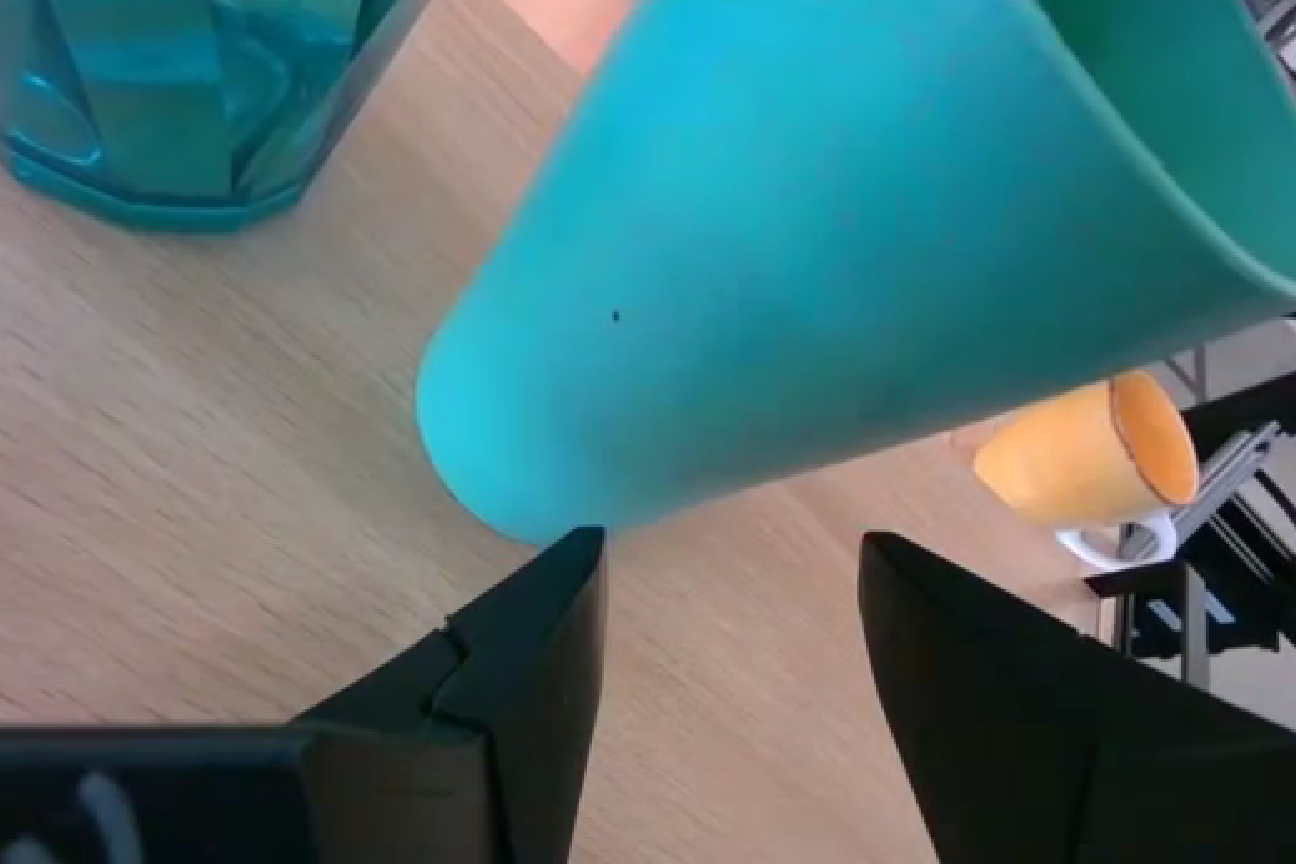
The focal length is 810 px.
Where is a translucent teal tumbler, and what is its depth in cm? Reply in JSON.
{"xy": [161, 86], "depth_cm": 11.6}
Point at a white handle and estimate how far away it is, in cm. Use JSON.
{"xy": [1070, 538], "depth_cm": 28.6}
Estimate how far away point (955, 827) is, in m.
0.08
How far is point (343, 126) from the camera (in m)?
0.15
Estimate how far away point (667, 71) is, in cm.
8.0
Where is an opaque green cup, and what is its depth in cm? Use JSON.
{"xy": [925, 188], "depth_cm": 6.6}
